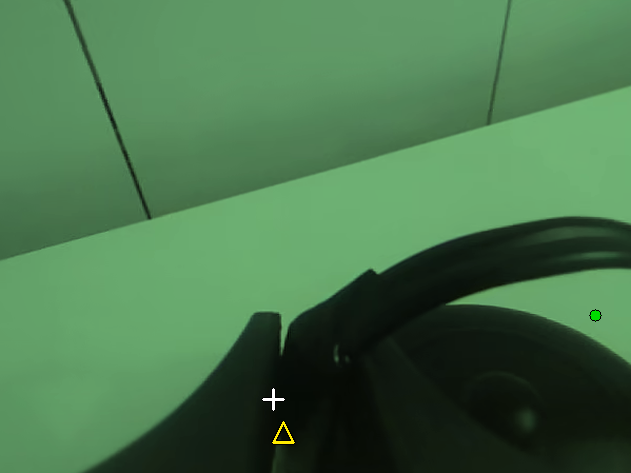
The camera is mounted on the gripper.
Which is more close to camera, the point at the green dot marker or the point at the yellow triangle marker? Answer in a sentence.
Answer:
The closer one is the point at the yellow triangle marker.
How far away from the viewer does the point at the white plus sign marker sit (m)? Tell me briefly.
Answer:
Roughly 0.095 metres.
